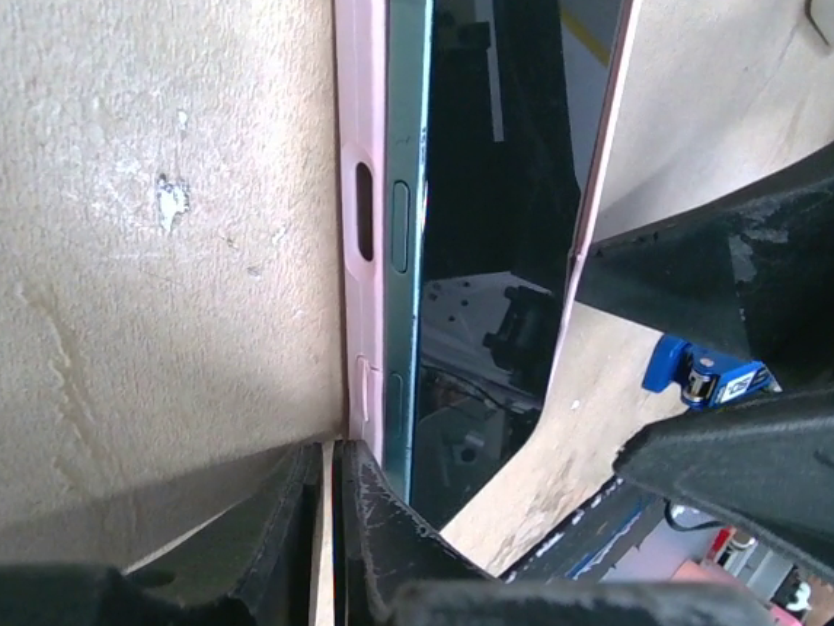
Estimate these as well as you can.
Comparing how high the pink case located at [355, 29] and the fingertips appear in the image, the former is higher.
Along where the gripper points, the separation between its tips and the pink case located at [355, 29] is 2.4 cm.
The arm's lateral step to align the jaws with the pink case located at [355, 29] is 0.7 cm right.
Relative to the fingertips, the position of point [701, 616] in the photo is lower.
